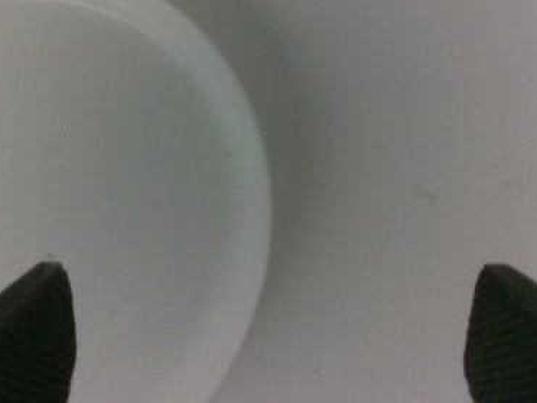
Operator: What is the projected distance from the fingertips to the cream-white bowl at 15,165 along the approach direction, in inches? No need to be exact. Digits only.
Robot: 5
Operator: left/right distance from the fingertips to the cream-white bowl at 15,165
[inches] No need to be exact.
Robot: left: 4
